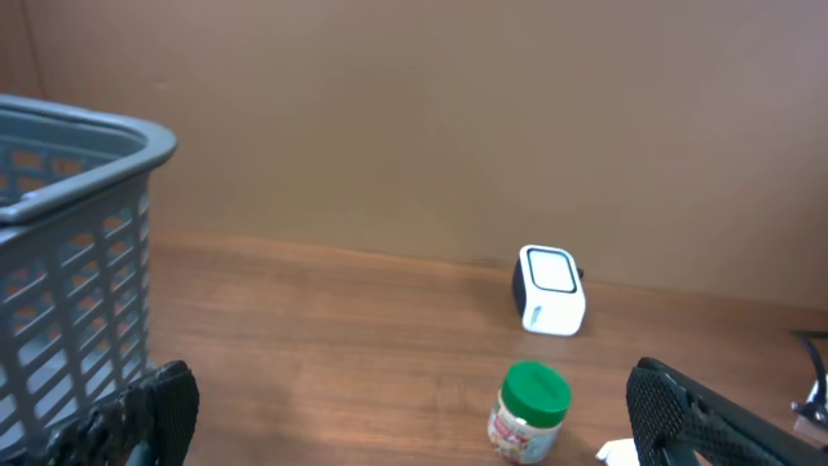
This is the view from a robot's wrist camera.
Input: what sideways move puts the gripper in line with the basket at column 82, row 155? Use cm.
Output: 27.9 centimeters to the left.
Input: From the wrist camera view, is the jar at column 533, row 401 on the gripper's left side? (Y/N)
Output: N.
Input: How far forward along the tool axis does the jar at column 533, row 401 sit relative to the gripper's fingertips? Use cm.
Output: 21.7 centimeters.
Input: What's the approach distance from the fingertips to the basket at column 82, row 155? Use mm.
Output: 269 millimeters.
